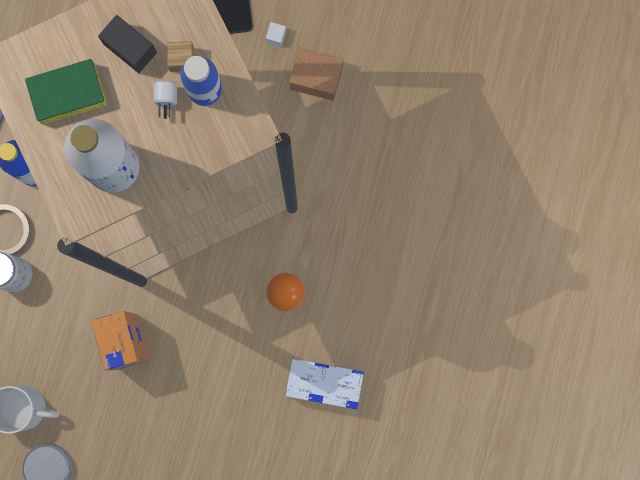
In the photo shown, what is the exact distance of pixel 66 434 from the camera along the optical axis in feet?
7.203

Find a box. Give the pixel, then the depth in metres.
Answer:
[324,383], 2.133 metres

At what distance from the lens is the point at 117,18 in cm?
153.0

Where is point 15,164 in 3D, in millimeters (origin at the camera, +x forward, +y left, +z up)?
(2086, 534, 132)

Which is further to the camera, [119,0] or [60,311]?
[60,311]

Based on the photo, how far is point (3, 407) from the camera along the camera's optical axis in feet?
7.205

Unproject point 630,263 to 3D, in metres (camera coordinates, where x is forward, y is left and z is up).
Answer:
(2.233, -0.583, -0.044)

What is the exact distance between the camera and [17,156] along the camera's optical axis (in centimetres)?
207.7

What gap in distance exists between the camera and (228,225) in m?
2.226

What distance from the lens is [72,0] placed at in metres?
2.279

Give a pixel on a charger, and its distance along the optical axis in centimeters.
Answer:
[165,95], 153.0 centimeters

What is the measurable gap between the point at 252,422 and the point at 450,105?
0.704m

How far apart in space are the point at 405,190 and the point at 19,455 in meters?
0.869

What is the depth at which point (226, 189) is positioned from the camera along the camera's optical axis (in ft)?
5.839

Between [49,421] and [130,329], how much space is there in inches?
11.04

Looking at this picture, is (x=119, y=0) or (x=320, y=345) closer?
(x=119, y=0)

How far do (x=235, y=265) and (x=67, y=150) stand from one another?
0.849 m

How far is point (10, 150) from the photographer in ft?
6.746
